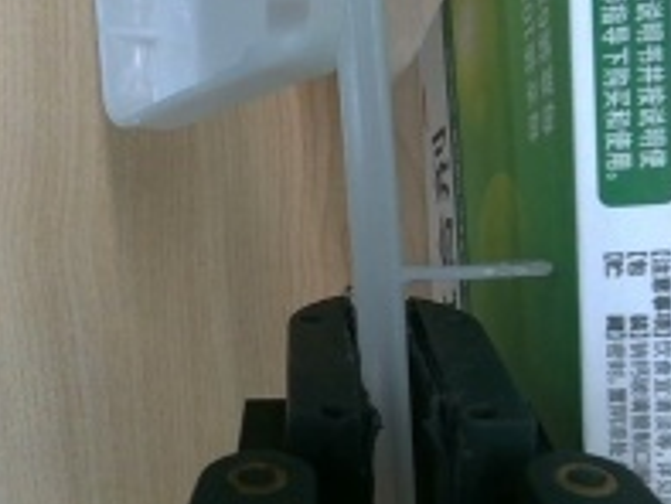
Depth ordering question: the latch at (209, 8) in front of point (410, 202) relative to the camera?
Yes
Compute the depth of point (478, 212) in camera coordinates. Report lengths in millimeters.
99 millimeters
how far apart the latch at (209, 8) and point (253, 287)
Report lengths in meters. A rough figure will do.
0.10 meters
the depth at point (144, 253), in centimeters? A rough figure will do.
18 centimeters
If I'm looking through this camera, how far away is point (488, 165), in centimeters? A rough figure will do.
9 centimeters
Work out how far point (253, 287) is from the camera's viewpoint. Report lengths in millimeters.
176 millimeters
